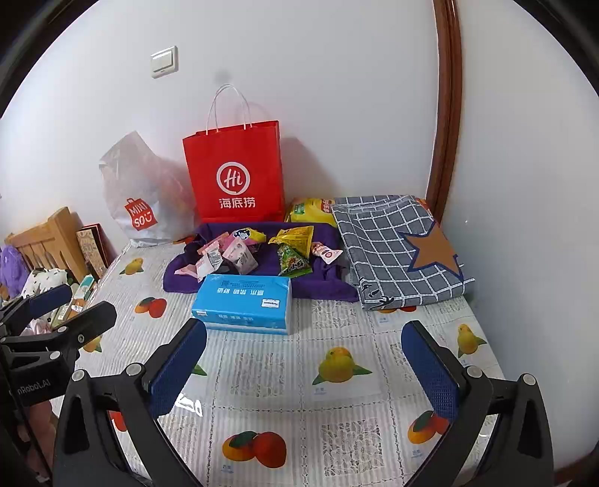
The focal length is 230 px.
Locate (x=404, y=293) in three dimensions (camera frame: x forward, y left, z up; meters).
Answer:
(0.385, -0.182, -0.069)

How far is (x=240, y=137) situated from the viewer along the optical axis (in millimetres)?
443

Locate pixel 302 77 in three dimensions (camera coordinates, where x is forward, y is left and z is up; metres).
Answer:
(0.465, 0.005, 0.455)

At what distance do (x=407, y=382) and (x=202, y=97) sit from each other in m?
0.773

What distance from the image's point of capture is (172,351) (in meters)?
0.076

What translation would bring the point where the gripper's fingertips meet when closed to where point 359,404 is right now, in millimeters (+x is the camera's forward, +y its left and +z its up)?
(131, -74, -167)

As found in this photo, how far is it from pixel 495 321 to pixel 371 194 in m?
0.508

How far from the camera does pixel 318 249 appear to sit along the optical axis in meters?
0.470

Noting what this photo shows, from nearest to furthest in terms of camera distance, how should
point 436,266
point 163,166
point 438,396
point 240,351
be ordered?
point 438,396, point 240,351, point 436,266, point 163,166

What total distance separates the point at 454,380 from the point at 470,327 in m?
0.395

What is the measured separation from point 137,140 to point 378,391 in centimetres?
70.8

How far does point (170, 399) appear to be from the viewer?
0.065 m

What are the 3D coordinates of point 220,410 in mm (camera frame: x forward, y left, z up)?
(251, 116, -215)

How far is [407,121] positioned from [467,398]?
0.688 metres

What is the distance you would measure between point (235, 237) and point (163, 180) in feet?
0.855

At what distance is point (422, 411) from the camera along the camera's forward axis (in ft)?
0.782

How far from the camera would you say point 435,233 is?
1.638 ft

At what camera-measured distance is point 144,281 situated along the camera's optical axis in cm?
45.0

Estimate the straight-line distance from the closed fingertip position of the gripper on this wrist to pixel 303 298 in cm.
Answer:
29.6

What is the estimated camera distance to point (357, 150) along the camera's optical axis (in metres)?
0.591

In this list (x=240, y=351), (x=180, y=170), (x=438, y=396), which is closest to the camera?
(x=438, y=396)

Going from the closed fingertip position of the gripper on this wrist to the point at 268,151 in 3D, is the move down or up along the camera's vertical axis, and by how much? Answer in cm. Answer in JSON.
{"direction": "up", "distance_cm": 26.2}

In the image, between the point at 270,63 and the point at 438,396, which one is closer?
the point at 438,396

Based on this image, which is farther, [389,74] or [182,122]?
[182,122]

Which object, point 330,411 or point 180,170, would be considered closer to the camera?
point 330,411

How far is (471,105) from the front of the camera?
15.36 inches

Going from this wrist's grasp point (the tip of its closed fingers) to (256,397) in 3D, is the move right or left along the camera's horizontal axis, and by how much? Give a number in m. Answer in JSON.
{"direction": "left", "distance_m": 0.067}
